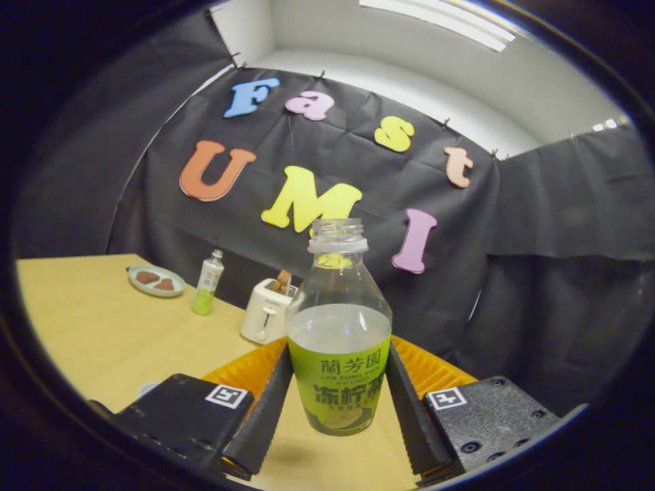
- the white toaster at (265, 315) depth estimate (centimeters): 48.1
- the spot at pixel (193, 170) distance from viewpoint (centimeters): 73.0
- depth reading for the orange ribbed round coaster at (436, 372) (centimeters): 8.3
- extra camera distance the spot at pixel (192, 211) compared to the spot at pixel (324, 309) (centimeters): 61.9
- the spot at pixel (235, 235) z distance from camera (centimeters): 74.7
- viewer distance to the spot at pixel (332, 283) (centimeters): 10.8
- depth reading for the spot at pixel (285, 155) (centimeters): 79.4
